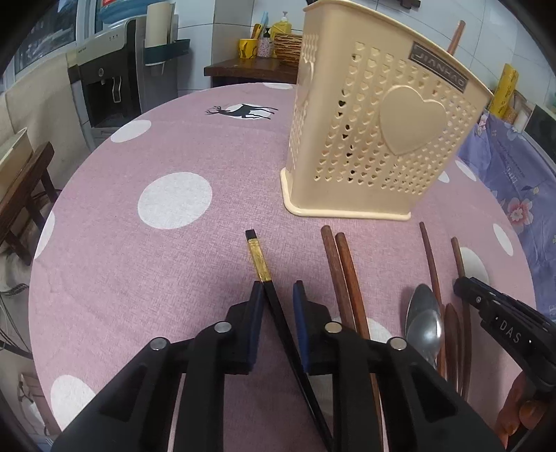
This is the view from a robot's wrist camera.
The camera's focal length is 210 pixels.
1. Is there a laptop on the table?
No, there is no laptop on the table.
2. Check if the cream perforated basket @ x=375, y=139 is closer to camera than the point at x=235, y=247.
Yes.
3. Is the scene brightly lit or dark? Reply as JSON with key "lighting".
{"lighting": "bright"}
4. Please identify which of the metal spoon @ x=424, y=320 and the point at x=130, y=97 is nearest the camera.
Pretty sure it's the metal spoon @ x=424, y=320.
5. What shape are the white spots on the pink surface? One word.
Round
6. For this image, determine the depth of the pink dotted table @ x=139, y=261.
That's 130 millimetres.
7. Find the distance between the black chopstick @ x=259, y=259 and the camera.
Close to 144 millimetres.
